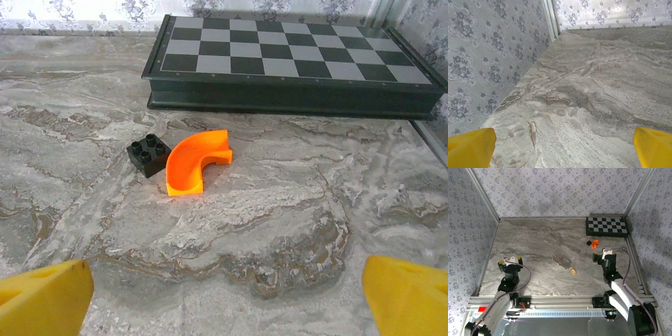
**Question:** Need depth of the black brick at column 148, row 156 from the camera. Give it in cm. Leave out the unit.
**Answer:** 25.2

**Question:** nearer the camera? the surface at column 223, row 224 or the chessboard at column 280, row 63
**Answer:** surface at column 223, row 224

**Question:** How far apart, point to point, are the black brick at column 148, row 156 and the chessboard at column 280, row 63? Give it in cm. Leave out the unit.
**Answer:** 19.9

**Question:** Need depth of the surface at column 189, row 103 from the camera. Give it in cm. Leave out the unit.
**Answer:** 32.6

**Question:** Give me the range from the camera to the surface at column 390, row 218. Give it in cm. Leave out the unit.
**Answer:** 24.5

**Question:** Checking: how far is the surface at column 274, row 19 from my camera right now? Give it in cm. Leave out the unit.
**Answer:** 48.7

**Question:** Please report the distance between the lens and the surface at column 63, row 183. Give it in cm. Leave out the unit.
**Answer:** 25.5

